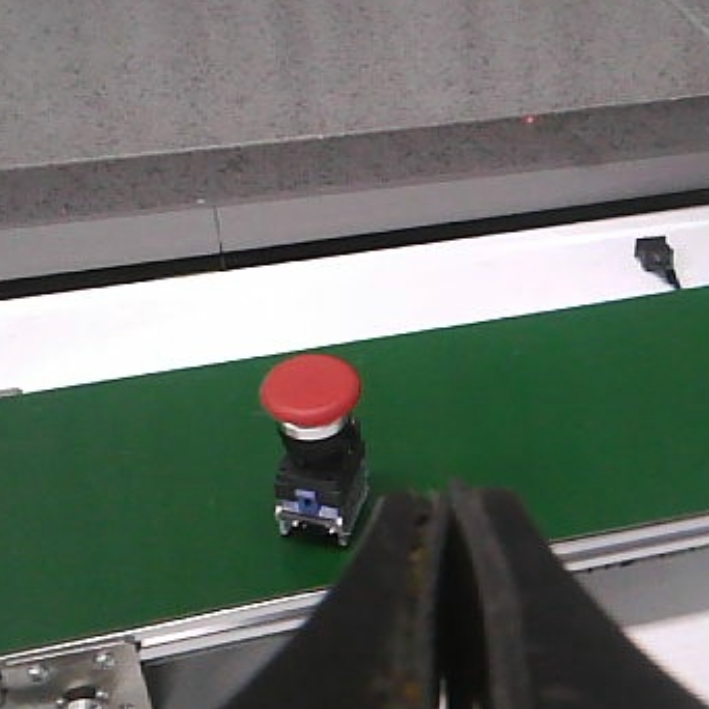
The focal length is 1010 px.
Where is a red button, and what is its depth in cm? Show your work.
Pixel: (312, 390)
Endpoints: (260, 390), (359, 390)
Size in pixels = 359 - 260 = 99 px
Physical size ≈ 3.7 cm
Distance from the camera = focal length * physical size / size in pixels = 1010 * 3.7 / 99 = 37.7 cm
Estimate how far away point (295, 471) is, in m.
0.398
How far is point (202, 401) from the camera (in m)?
0.492
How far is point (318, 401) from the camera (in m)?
0.370
